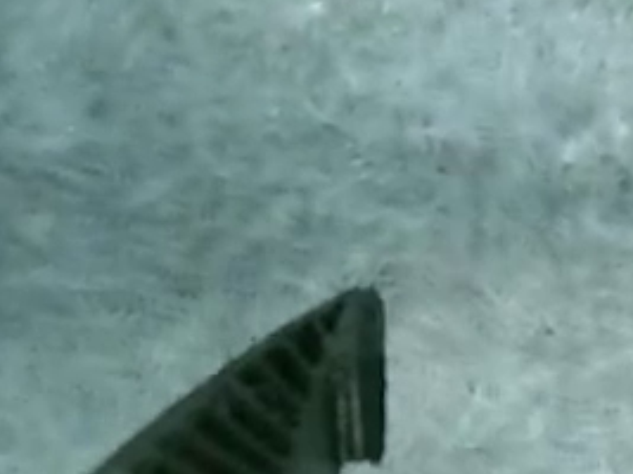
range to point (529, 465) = 161mm
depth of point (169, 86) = 161mm
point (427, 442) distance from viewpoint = 163mm
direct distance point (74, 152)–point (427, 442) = 68mm
